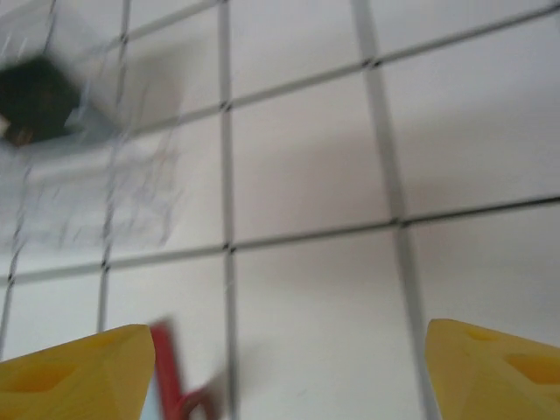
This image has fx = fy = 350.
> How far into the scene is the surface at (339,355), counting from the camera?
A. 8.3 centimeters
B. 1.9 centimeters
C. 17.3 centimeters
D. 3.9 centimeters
C
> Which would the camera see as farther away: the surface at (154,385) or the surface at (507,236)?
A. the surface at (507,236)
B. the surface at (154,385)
B
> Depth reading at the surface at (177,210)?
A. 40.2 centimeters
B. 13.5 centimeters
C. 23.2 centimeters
C
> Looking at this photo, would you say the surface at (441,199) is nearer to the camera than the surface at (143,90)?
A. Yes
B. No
A
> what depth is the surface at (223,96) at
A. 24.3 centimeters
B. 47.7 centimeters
A
